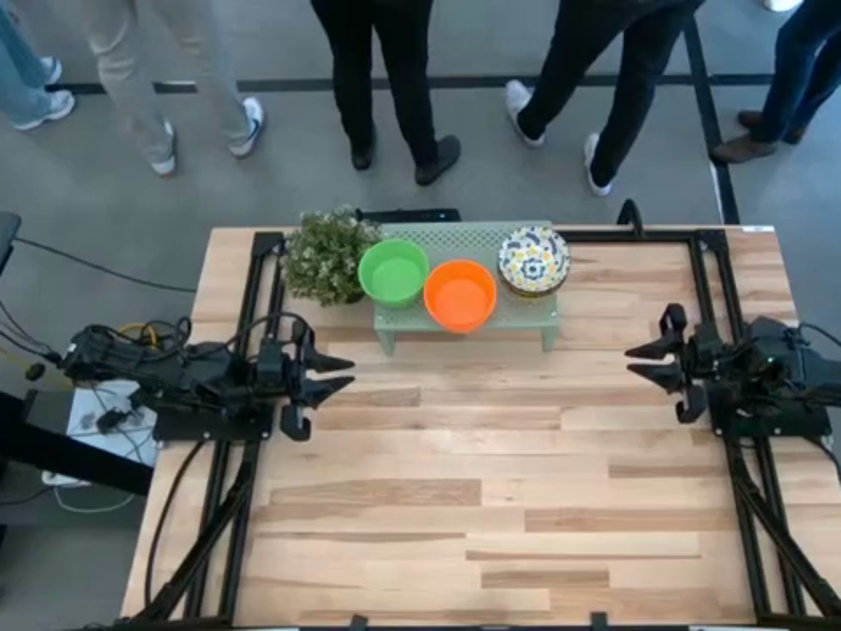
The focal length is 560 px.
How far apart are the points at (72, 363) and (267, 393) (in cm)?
34.2
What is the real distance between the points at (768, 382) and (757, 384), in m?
0.04
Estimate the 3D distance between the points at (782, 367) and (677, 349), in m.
0.15
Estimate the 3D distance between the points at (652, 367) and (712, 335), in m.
0.10
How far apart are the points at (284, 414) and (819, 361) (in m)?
0.81
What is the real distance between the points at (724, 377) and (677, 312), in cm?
12.2
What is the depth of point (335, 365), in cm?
86.4
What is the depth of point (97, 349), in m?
0.88
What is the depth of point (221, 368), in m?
0.78
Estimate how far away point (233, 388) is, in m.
0.84
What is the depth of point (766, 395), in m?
0.89
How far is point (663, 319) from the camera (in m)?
0.94
